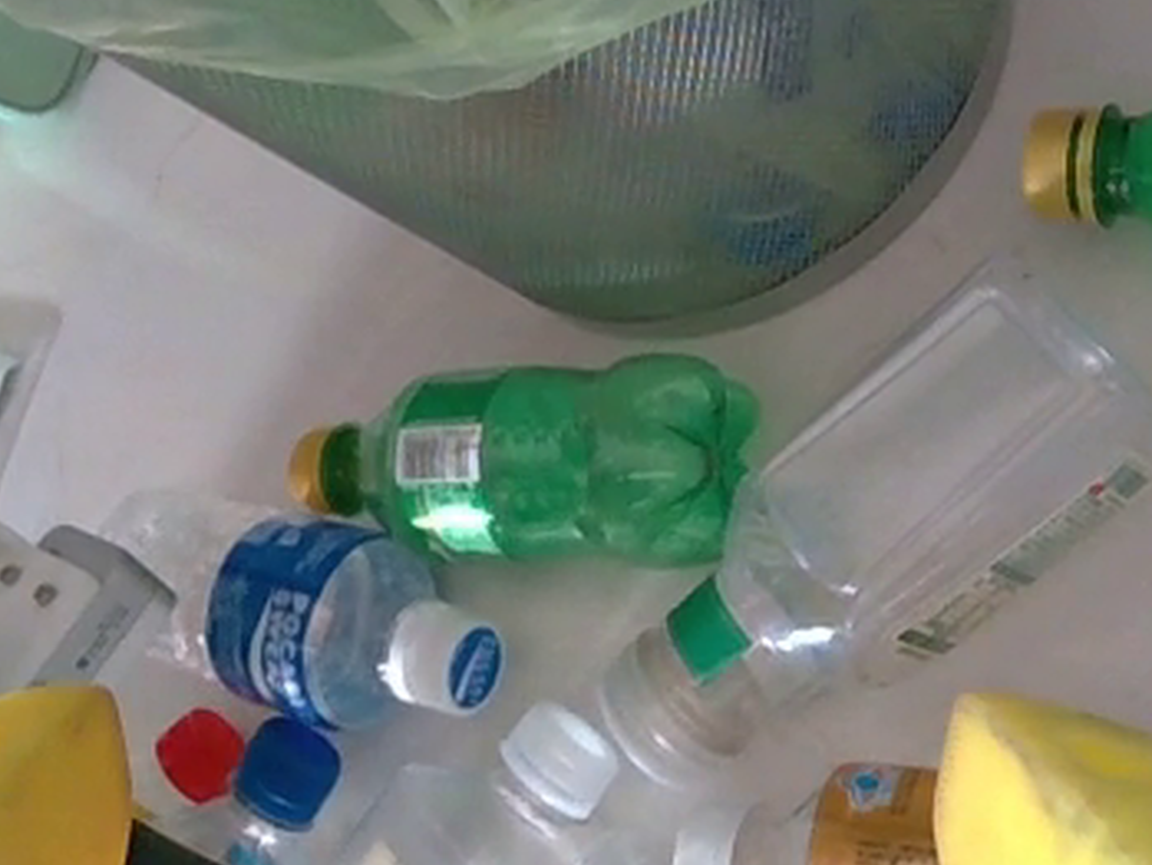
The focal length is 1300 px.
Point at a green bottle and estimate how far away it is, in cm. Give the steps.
Location: (526, 463)
Edge pixels: (520, 558), (527, 367)
Size in the image = √((527 - 520)² + (558 - 367)²) = 191 px
True size ≈ 5.7 cm
Distance from the camera = focal length × true size / size in the image = 1300 × 5.7 / 191 = 38.8 cm
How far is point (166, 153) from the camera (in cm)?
63.7
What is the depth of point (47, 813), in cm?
8.1
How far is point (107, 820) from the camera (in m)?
0.09
